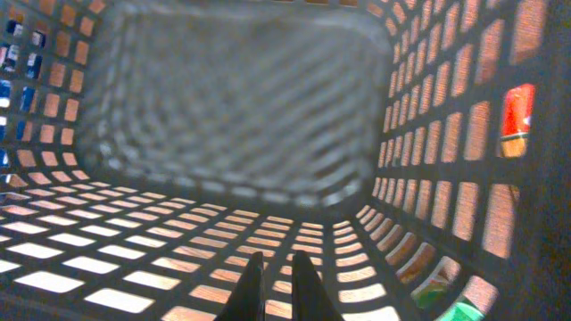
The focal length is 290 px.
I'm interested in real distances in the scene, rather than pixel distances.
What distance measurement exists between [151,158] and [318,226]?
0.215 meters

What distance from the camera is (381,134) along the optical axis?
30.5cm

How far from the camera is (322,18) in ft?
1.061

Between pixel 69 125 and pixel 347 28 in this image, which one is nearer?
pixel 347 28

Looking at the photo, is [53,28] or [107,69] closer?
[53,28]

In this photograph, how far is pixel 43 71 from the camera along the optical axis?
31.7cm

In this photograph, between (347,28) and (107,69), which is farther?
(107,69)

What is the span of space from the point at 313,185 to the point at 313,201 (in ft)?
0.061

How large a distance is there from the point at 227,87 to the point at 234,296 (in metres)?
0.303

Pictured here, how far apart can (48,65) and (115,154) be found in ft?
0.390

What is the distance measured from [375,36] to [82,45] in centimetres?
34.4

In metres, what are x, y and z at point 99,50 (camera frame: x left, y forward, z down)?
(0.233, 0.364, -0.139)

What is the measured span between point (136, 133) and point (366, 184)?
279 millimetres

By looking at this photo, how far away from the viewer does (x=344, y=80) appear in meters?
0.318

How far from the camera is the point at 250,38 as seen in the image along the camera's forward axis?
1.108 ft

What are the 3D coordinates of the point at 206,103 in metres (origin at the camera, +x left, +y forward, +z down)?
(0.091, 0.343, -0.066)

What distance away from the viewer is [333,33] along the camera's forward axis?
0.322 meters

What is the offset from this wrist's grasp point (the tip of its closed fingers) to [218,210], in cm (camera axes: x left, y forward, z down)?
(7.1, 22.5, 2.2)

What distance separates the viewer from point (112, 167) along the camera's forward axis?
1.168 feet

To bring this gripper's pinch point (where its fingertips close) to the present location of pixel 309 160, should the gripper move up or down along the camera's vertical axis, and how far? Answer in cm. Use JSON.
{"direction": "up", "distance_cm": 3.4}

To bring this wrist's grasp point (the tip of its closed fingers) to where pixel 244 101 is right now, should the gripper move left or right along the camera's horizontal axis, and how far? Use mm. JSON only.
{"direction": "left", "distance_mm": 45}

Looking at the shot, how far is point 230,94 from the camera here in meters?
0.339

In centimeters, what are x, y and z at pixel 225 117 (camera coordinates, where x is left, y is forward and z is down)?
(6.7, 33.9, -5.0)

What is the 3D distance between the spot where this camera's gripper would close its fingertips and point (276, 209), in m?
0.229

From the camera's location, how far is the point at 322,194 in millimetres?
316
